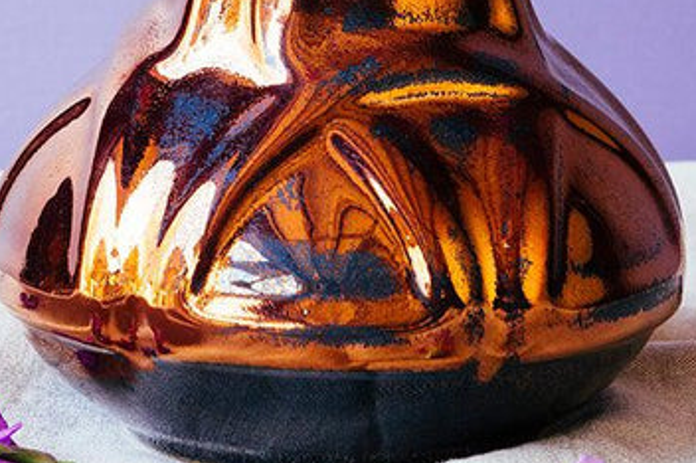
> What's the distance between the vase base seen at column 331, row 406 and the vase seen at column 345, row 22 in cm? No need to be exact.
Best guess: 8 cm.
